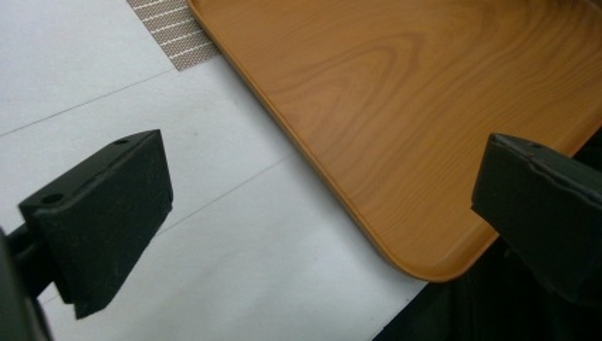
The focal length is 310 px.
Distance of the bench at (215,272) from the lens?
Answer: 155 mm
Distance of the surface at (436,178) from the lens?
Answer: 200 mm
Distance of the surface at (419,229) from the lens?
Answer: 183 mm
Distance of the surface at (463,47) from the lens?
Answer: 256 mm
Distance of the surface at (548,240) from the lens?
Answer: 64 mm
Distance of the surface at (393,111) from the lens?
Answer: 215 mm
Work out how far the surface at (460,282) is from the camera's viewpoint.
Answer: 173 mm
